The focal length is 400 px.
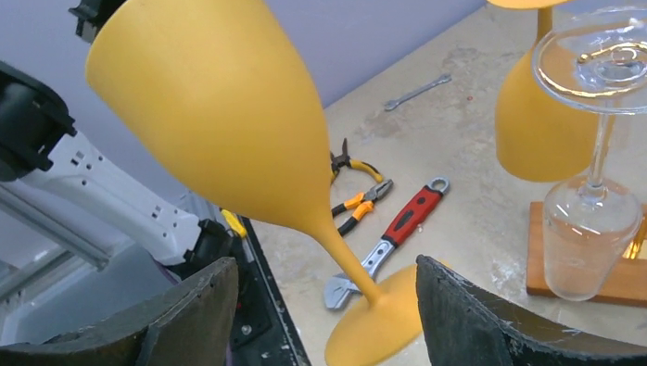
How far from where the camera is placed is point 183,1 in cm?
14.5

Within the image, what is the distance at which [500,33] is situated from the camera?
0.78m

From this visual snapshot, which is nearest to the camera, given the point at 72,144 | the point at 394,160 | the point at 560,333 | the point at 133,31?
the point at 560,333

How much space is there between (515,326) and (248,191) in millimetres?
113

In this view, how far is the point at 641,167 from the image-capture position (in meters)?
0.50

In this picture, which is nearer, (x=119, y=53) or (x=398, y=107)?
(x=119, y=53)

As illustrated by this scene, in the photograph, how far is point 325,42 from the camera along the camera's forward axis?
78.5 centimetres

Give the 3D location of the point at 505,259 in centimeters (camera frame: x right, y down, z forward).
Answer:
(22.9, 9.7, 49.8)

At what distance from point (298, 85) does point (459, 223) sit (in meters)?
0.45

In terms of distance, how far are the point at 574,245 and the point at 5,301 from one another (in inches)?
39.86

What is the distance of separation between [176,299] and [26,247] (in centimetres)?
88.7

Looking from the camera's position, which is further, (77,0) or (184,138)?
(77,0)

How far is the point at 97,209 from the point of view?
0.45 metres

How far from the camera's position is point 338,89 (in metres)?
0.85

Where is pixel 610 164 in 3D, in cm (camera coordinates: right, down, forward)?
(37.9, -2.4, 52.1)

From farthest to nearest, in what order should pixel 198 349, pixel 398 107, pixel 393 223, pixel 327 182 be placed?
pixel 398 107, pixel 393 223, pixel 327 182, pixel 198 349

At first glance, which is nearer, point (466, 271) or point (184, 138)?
point (184, 138)

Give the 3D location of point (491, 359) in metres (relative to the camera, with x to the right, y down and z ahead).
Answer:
(0.033, 0.035, 0.078)

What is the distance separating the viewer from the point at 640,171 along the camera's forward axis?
19.60 inches

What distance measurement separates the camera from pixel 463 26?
2.768ft

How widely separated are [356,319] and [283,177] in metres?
0.09

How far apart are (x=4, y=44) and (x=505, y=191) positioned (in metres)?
0.75

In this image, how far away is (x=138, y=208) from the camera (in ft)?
1.54
